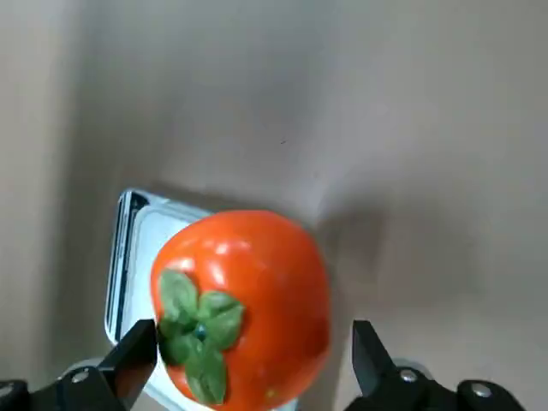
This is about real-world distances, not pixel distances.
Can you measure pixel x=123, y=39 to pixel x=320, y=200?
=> 25.6 centimeters
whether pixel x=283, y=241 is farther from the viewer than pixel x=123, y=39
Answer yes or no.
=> No
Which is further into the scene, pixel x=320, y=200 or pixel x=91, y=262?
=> Pixel x=91, y=262
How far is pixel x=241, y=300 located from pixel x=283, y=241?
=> 3.0 centimeters
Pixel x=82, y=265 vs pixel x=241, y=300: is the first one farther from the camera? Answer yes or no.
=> Yes
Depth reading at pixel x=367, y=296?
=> 19.8 centimeters
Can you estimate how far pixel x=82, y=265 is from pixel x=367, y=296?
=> 31.6 centimeters
